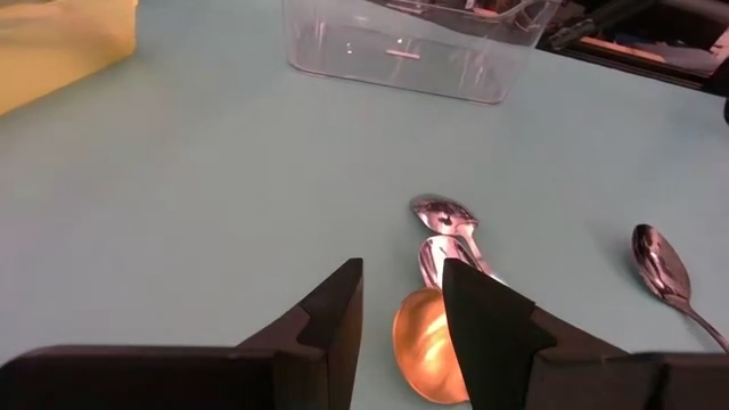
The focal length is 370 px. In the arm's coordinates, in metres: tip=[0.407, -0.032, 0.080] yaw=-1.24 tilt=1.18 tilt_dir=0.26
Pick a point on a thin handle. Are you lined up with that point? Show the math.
Thin handle: at (689, 311)
Spot straight below the gripper: (358, 385)
Error right in the picture ~ 0.200 m
Error up in the picture ~ 0.053 m
Picture right, in the arm's axes = (cos(yaw), sin(yaw)) = (cos(-1.24), sin(-1.24)) = (0.325, -0.946)
Picture up, in the arm's axes = (-sin(yaw), cos(yaw)) = (0.946, 0.325)
Move = error right * picture right + error up * picture up = 0.200 * (0.325, -0.946) + 0.053 * (0.946, 0.325) = (0.115, -0.172) m
Goal = tip + move = (0.407, -0.032) + (0.115, -0.172) = (0.522, -0.204) m
Length of the move = sqrt(0.115**2 + (-0.172)**2) = 0.207 m
Lined up (within 0.02 m)? 0.207 >= 0.02, so no
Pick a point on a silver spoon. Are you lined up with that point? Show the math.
Silver spoon: at (664, 272)
Spot straight below the gripper: (358, 385)
Error right in the picture ~ 0.189 m
Error up in the picture ~ 0.074 m
Picture right, in the arm's axes = (cos(yaw), sin(yaw)) = (cos(-1.24), sin(-1.24)) = (0.325, -0.946)
Picture up, in the arm's axes = (-sin(yaw), cos(yaw)) = (0.946, 0.325)
Move = error right * picture right + error up * picture up = 0.189 * (0.325, -0.946) + 0.074 * (0.946, 0.325) = (0.131, -0.155) m
Goal = tip + move = (0.407, -0.032) + (0.131, -0.155) = (0.538, -0.187) m
Length of the move = sqrt(0.131**2 + (-0.155)**2) = 0.203 m
Lined up (within 0.02 m)? 0.203 >= 0.02, so no
